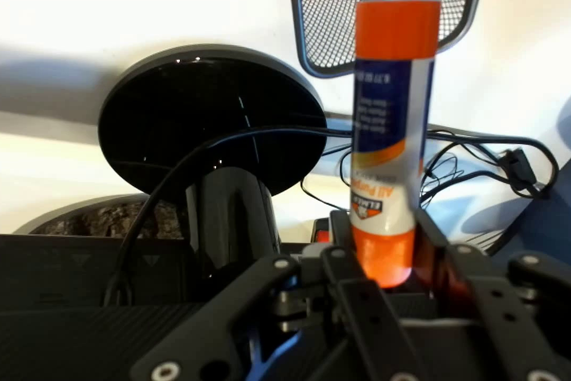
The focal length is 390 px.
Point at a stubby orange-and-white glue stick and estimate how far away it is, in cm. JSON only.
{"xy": [396, 24], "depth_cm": 11.2}
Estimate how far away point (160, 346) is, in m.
0.087
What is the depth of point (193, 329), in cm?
9.2
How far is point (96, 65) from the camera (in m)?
0.295
